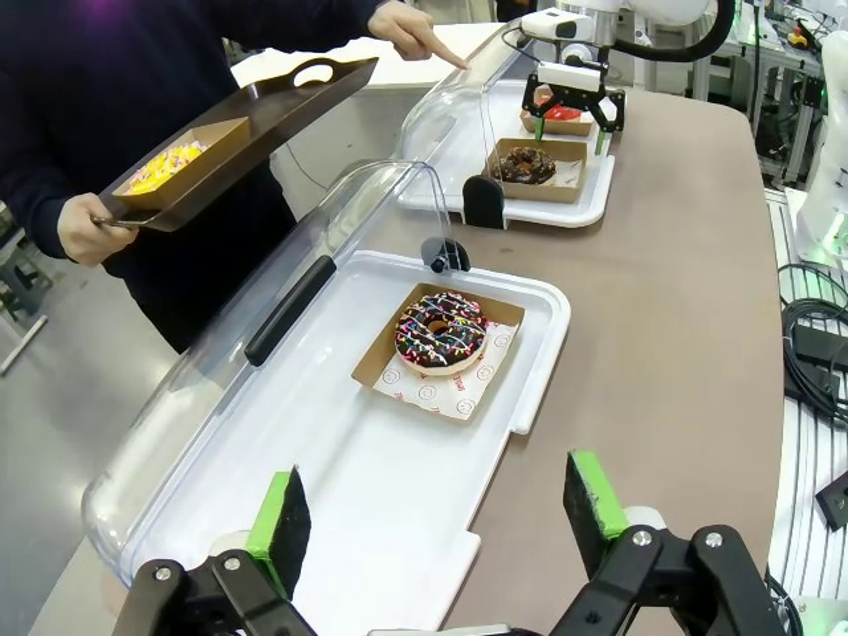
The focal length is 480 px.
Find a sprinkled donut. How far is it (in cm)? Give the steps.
Pixel: (440, 334)
Edges: (396, 333), (485, 333)
Size in pixels = 485 - 396 = 89 px
True size ≈ 9.0 cm
Distance from the camera = focal length * true size / size in pixels = 480 * 9.0 / 89 = 48.5 cm
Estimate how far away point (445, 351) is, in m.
0.460
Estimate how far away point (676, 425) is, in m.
0.401
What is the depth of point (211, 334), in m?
0.334
